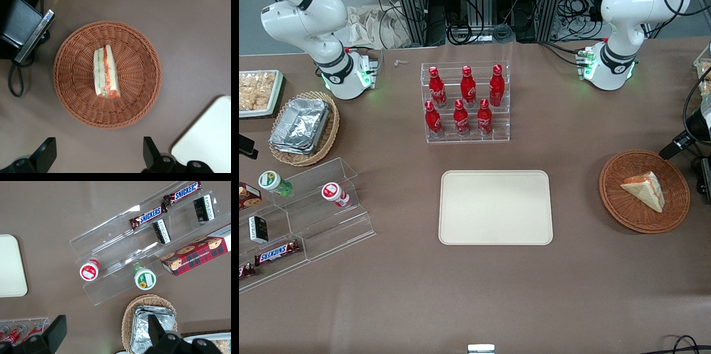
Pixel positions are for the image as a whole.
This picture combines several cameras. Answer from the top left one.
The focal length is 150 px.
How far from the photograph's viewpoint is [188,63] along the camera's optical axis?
1.450 ft

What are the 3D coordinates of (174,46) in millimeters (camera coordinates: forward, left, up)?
(436, -175, 117)

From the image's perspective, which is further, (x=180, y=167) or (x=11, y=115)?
(x=11, y=115)

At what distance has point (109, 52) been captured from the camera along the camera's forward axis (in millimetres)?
395

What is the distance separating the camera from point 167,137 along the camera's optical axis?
484mm

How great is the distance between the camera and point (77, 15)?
1.438 feet

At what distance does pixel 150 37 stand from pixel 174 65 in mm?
110

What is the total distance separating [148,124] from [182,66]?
20.9 centimetres

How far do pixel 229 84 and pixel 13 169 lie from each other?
0.54 metres

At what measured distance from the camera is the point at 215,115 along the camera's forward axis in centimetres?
46.0

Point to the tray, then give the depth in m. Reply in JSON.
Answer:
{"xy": [214, 146], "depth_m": 0.477}

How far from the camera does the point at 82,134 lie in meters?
0.50

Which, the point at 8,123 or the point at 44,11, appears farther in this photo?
the point at 8,123

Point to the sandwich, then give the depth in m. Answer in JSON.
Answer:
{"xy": [106, 73], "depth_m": 0.355}

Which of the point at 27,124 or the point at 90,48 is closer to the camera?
the point at 90,48

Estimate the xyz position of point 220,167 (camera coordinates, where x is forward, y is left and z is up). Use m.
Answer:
(0.487, -0.357, -0.275)

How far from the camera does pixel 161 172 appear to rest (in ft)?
0.28

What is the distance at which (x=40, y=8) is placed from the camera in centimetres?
44.0

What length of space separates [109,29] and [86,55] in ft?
0.33
